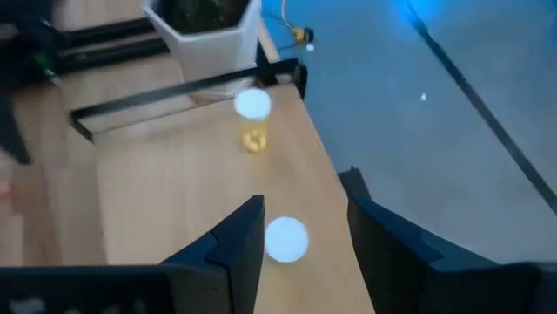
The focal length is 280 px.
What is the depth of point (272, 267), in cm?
21.9
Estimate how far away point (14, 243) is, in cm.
34.4
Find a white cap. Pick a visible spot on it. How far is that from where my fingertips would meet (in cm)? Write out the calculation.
Where the fingertips would meet: at (311, 205), depth ≈ 10.9 cm
White cap: at (252, 100), depth ≈ 20.7 cm
Ahead = object depth − fingertip depth = 20.7 − 10.9 = 9.8 cm
Right of the fingertips ≈ -3.4 cm
Down from the fingertips ≈ -6.0 cm
Straight-line distance = √(ahead² + right² + down²) = √(9.8² + (-3.4)² + (-6.0)²) = 12.0 cm
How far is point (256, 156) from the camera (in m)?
0.26
